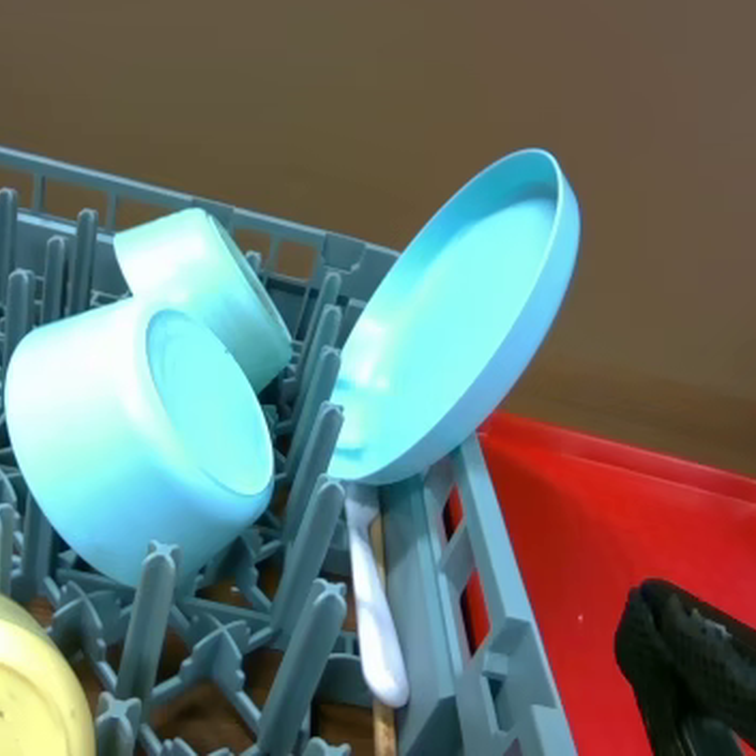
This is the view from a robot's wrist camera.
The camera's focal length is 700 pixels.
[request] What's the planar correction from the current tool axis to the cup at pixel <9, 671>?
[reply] To line the gripper up with the cup at pixel <9, 671> in its own frame, it should move 5.4 cm left and 4.0 cm down.
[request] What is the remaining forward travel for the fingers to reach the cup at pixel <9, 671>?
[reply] Around 2.5 cm forward.
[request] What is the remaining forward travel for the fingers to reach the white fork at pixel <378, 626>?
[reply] Around 13.0 cm forward.
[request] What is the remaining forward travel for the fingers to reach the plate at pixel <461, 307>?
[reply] Around 27.8 cm forward.
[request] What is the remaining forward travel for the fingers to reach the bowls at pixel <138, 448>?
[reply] Around 12.4 cm forward.
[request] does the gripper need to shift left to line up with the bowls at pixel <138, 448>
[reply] yep
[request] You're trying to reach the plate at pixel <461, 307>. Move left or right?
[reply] Right, as far as I can tell.
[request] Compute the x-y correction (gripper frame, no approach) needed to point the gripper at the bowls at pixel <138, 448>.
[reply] The gripper should go 4.9 cm left and 5.2 cm down.
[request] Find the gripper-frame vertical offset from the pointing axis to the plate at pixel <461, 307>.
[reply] The TCP, moving up or down in the end effector's frame to center on the plate at pixel <461, 307>, needs to go 6.0 cm down.
